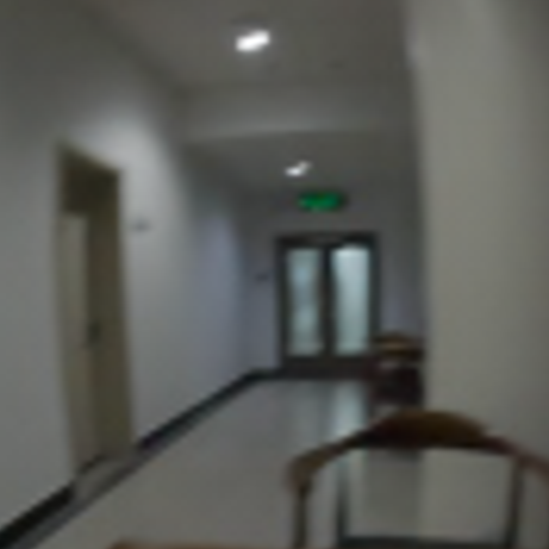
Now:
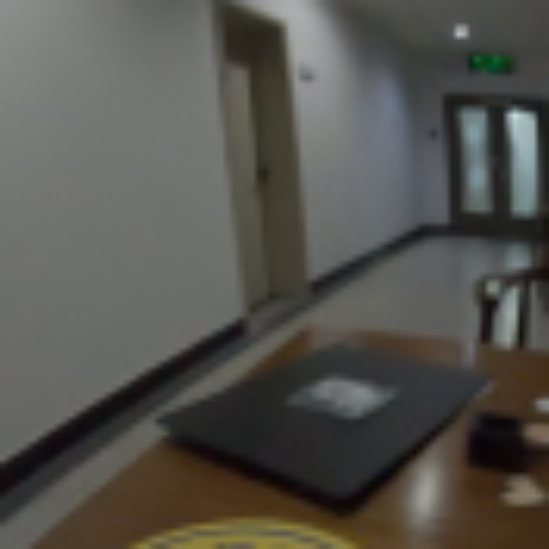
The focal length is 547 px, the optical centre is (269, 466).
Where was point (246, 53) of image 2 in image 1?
[84, 202]
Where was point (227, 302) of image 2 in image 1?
[55, 467]
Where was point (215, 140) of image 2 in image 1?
[47, 298]
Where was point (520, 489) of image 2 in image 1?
out of view
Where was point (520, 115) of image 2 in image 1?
[351, 251]
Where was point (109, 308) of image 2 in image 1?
out of view
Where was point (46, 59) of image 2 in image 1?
out of view
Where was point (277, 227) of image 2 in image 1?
[106, 385]
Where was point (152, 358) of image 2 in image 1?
out of view
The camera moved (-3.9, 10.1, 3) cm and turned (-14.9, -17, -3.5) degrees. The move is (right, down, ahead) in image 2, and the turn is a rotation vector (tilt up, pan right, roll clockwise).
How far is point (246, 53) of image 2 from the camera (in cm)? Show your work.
Match in image 1: (84, 202)
Lens distortion: too large to triangulate
Depth by eye ≈ 284.9 cm
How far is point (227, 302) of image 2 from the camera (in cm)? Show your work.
Match in image 1: (55, 467)
Lens distortion: too large to triangulate
Depth by eye ≈ 303.0 cm
